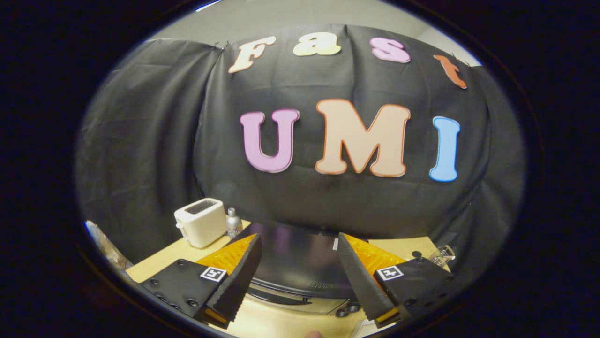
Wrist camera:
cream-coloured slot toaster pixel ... column 201, row 221
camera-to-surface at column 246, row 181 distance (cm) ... 70.9
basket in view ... no
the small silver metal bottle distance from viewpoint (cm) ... 47.5
